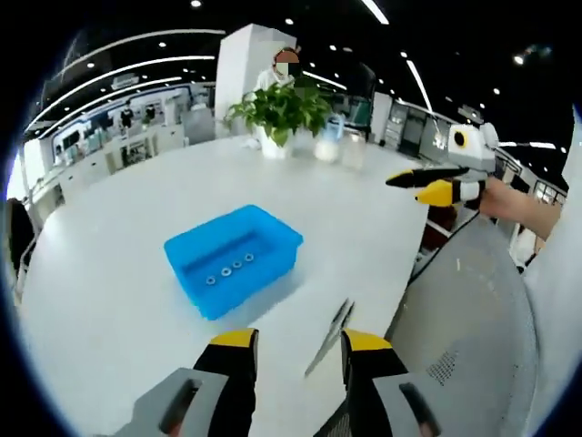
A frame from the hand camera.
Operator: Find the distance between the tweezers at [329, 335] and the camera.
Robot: approximately 21.3 cm
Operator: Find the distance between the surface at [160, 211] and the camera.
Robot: approximately 36.8 cm
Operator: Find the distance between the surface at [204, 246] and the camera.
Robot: approximately 27.5 cm
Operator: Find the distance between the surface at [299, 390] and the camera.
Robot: approximately 15.5 cm
